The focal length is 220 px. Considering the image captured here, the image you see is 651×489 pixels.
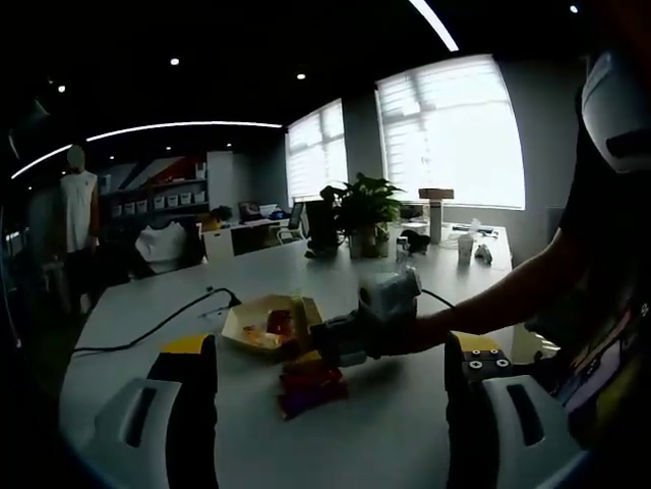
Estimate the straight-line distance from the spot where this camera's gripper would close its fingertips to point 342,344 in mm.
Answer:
139

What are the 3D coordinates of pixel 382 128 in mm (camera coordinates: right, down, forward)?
(666, -1459, 2423)

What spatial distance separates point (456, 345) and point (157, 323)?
24.08 inches

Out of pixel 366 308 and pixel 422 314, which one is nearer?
pixel 366 308

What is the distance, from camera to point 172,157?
363.7cm

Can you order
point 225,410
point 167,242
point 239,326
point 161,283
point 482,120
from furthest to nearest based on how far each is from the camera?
point 482,120, point 167,242, point 161,283, point 239,326, point 225,410

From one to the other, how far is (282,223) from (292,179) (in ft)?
4.361

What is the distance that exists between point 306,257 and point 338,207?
0.892 feet

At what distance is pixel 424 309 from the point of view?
1.430ft

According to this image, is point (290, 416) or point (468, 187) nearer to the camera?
point (290, 416)

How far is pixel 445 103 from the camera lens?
5.773ft

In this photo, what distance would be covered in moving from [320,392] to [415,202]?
244.6 centimetres

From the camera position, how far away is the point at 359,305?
293 millimetres

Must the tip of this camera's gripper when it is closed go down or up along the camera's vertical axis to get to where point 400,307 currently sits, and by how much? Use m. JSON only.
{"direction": "down", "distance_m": 0.030}

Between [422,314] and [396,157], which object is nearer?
[422,314]

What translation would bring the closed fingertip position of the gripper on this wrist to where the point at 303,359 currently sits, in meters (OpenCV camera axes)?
(-0.030, 0.088, 0.101)

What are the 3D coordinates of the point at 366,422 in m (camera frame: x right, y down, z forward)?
(0.042, 0.213, 0.185)

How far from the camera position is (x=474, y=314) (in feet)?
0.771

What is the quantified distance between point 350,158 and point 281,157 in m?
1.894

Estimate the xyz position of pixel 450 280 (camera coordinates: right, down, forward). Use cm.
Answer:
(35.8, 11.5, 56.7)

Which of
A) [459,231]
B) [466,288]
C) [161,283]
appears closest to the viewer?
[466,288]

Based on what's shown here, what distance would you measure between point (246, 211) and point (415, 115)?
2747mm

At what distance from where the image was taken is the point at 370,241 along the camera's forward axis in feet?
2.948

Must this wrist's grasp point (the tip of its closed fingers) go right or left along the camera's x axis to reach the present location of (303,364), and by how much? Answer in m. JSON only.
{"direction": "left", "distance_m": 0.030}

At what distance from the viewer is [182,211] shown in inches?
149.11

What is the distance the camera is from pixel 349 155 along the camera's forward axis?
9.397ft

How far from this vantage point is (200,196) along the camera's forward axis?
4.006 meters
